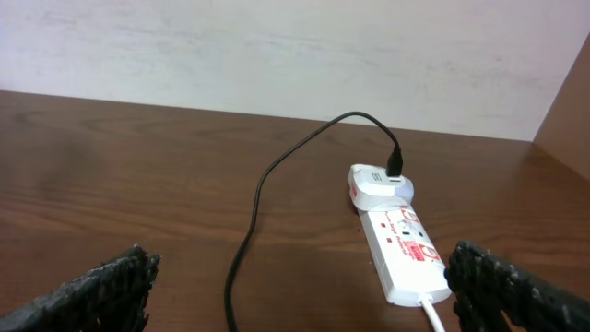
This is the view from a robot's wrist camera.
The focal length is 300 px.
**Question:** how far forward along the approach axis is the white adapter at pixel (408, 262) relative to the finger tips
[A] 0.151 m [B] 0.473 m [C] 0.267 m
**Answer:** A

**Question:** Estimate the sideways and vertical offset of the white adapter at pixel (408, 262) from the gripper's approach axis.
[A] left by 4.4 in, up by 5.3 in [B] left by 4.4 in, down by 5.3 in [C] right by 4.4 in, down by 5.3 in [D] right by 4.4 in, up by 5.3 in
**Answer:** C

